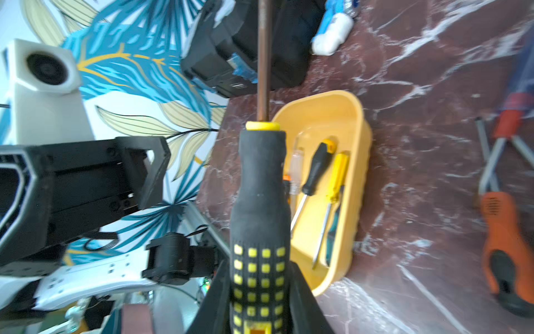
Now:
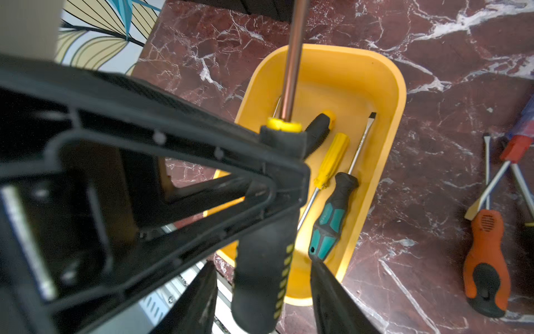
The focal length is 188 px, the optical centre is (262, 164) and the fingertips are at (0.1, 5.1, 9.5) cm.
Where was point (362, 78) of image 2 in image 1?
[345, 108]
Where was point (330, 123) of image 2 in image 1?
[328, 147]
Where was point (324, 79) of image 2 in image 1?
[322, 117]
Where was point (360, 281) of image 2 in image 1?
[383, 290]
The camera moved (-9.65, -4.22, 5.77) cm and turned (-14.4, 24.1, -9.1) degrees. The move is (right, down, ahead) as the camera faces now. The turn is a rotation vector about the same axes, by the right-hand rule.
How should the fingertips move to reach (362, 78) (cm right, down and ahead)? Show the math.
Match in image 1: (345, 108)
Lens distortion: small
With the camera's turn undone = (345, 108) rotated by (14.4, -24.1, 9.1) degrees = (276, 68)
Parallax in x = 276 - 362 = -86 px
Pixels from centre = 276 - 262 = 14 px
Depth = (focal length * move right - pixels from centre * move ahead) / parallax = (188 * (-9.65) - 14 * 5.77) / (-86) = (-1814.2 - 80.78) / (-86) = -1894.98 / (-86) = 22.0 cm
Right of the camera ≈ 11.8 cm
Down from the camera ≈ -9.4 cm
Offset = (right, down, depth) - fingertips = (11.8, -9.4, 22.0) - (0.1, 5.1, 9.5) = (11.7, -14.5, 12.5) cm
Between the fingers? no
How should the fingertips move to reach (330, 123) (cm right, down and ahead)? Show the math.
Match in image 1: (328, 147)
Lens distortion: small
With the camera's turn undone = (328, 147) rotated by (14.4, -24.1, 9.1) degrees = (253, 104)
Parallax in x = 253 - 330 = -77 px
Pixels from centre = 253 - 262 = -9 px
Depth = (focal length * move right - pixels from centre * move ahead) / parallax = (188 * (-9.65) - (-9) * 5.77) / (-77) = (-1814.2 - (-51.93)) / (-77) = -1762.27 / (-77) = 22.9 cm
Right of the camera ≈ 8.3 cm
Down from the camera ≈ -4.7 cm
Offset = (right, down, depth) - fingertips = (8.3, -4.7, 22.9) - (0.1, 5.1, 9.5) = (8.2, -9.8, 13.4) cm
Between the fingers? no
